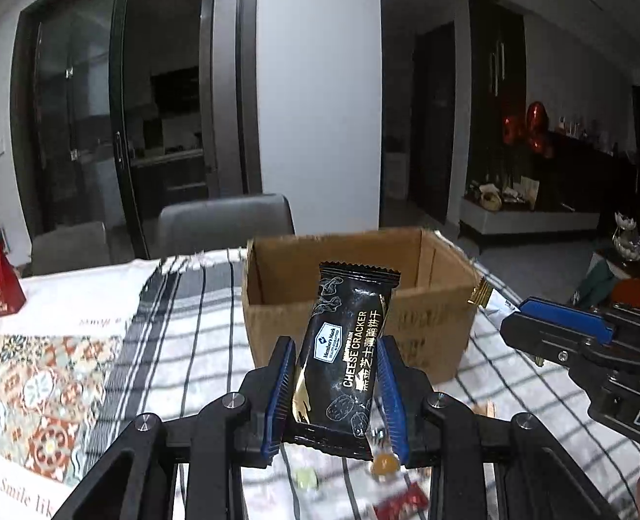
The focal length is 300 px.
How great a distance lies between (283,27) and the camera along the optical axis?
1.074m

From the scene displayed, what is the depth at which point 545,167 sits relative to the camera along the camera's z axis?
2216 millimetres

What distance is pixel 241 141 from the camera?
1.363 meters

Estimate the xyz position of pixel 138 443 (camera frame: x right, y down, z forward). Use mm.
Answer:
(-48, 47, 57)

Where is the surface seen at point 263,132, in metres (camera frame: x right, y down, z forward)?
(-0.268, -0.595, 1.304)

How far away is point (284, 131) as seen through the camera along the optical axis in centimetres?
131.6

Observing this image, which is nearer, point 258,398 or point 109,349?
point 258,398

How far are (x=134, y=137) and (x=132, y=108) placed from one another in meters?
0.374

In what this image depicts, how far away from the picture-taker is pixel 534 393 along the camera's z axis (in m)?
0.291

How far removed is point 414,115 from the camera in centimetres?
319.0

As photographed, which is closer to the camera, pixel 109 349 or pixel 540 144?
pixel 109 349

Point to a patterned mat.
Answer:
(31, 396)

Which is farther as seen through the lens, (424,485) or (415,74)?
(415,74)

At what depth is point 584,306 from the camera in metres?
0.462

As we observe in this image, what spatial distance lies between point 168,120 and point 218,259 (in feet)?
10.894

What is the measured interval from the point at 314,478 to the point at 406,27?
13.119 ft

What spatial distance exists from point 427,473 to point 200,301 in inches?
18.14

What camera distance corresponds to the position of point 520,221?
2.161 m

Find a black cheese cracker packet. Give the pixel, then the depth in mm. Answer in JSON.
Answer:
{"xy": [346, 357], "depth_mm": 118}

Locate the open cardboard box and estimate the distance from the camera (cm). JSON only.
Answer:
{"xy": [432, 322], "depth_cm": 27.3}

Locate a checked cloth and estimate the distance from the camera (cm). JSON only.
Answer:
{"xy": [202, 327], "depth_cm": 45.6}
